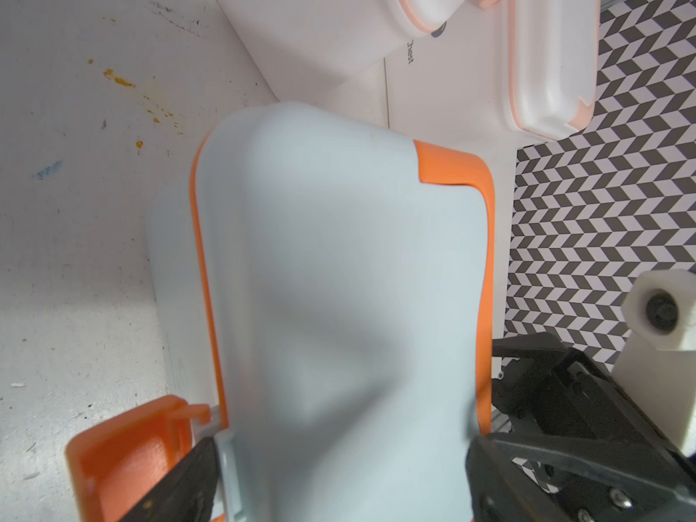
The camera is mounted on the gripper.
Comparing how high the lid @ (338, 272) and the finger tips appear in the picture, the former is higher.
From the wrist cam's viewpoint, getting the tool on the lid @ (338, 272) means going up.
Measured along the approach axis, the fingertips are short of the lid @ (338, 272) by 2.2 centimetres.
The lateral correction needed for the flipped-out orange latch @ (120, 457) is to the left.
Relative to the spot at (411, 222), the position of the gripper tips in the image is lower.
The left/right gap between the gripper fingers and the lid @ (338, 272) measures 0.4 centimetres to the right.
